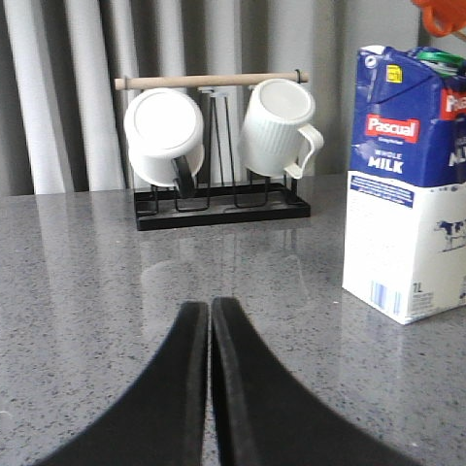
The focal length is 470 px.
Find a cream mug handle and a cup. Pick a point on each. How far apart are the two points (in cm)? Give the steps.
Cream mug handle: at (312, 135), depth ≈ 53.5 cm
Cup: at (282, 107), depth ≈ 54.2 cm
Difference in the image plane ≈ 4.7 cm
Depth difference = 54.2 - 53.5 = 0.7 cm
Distance = √(difference in the image plane² + depth difference²) = √(4.7² + 0.7²) = 4.8 cm
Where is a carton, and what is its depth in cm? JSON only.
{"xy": [417, 155], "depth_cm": 32.9}
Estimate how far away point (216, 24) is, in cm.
71.1
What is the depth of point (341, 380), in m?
0.304
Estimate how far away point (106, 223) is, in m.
0.601
